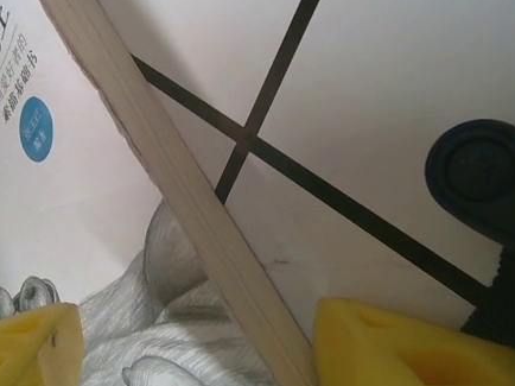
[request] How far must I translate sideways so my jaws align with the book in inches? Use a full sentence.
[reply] The sideways correction needed to align the end effector with the book is 2.2 inches left.
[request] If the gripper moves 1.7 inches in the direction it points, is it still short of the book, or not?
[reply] yes
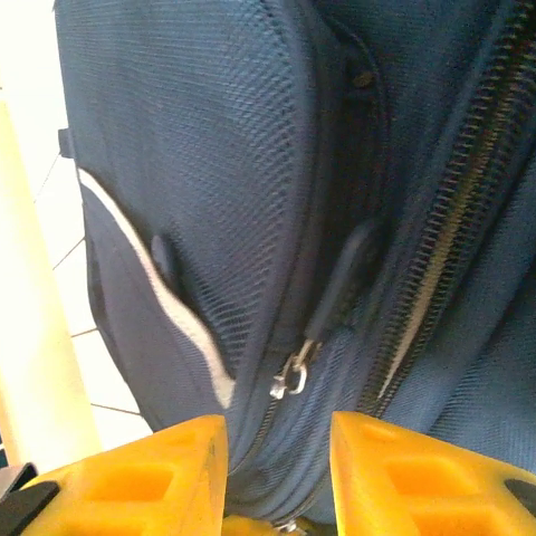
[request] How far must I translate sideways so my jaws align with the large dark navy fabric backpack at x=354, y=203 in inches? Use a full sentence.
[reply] The sideways correction needed to align the end effector with the large dark navy fabric backpack is 0.8 inches right.
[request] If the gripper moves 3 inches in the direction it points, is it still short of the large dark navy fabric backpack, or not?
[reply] no
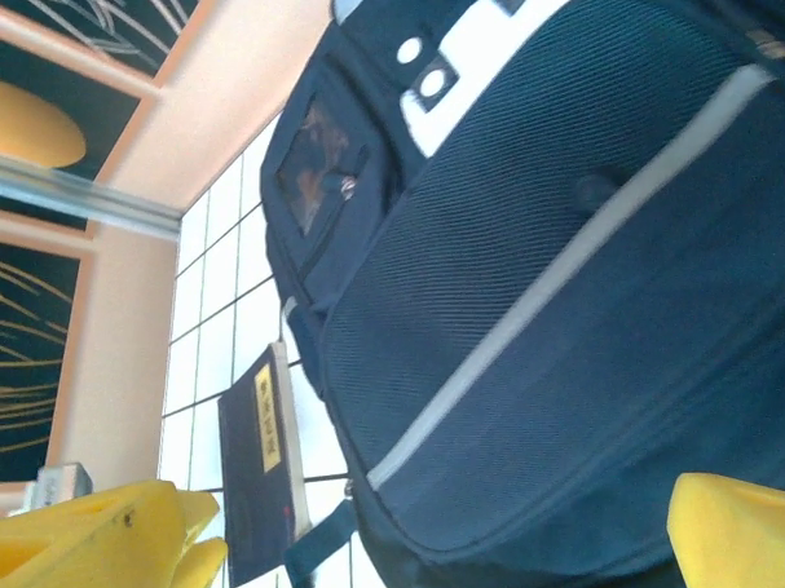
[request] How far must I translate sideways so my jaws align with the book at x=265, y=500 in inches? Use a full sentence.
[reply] The sideways correction needed to align the end effector with the book at x=265, y=500 is 5.0 inches left.
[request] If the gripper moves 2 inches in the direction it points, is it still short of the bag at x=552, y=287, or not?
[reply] yes
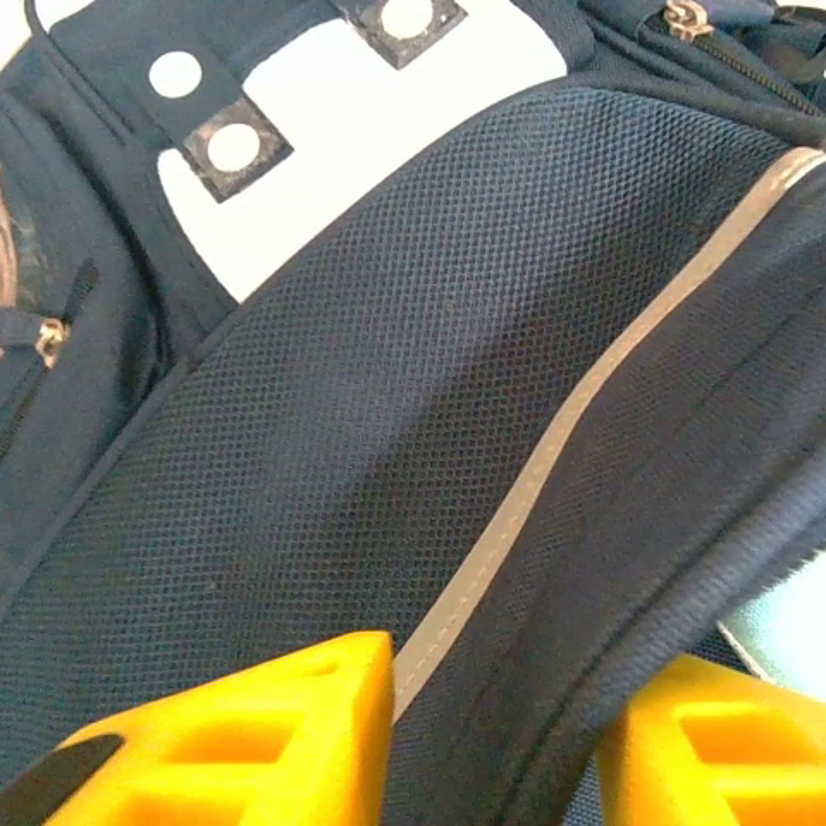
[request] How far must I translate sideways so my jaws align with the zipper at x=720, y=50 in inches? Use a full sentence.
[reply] The sideways correction needed to align the end effector with the zipper at x=720, y=50 is 2.5 inches right.
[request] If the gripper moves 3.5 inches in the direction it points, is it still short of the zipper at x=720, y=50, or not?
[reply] yes
